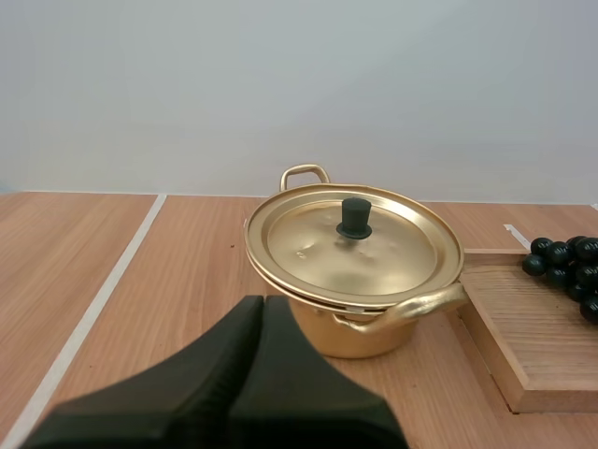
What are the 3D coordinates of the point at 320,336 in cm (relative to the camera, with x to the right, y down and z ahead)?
(1.1, 7.9, 25.4)

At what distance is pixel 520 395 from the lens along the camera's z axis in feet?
0.774

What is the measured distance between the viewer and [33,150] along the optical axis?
449mm

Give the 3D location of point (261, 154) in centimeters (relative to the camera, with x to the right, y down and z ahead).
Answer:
(-5.7, -8.8, 46.6)

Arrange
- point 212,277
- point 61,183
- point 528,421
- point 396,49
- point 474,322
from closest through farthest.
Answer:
point 528,421
point 474,322
point 212,277
point 396,49
point 61,183

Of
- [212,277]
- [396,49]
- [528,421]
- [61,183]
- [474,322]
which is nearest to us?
[528,421]

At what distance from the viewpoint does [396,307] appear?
209 millimetres

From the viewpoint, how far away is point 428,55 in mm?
410

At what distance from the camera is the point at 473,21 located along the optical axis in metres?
0.393

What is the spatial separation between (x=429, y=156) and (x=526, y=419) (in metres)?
0.324

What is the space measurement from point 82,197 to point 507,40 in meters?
0.550

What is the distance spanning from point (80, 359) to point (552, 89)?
0.559 metres

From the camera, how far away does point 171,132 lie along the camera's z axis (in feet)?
1.463

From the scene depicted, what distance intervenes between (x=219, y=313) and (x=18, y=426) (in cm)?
14.2

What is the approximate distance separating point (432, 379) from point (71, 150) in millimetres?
476

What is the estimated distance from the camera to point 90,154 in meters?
0.456

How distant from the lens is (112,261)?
36.2 centimetres

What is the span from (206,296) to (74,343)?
10.5 cm

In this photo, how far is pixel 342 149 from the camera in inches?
18.39

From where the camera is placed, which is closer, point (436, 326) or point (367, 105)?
point (436, 326)

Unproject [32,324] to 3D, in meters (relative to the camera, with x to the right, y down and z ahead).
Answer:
(-0.219, 0.081, 0.287)

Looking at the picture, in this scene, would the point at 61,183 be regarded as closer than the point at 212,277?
No
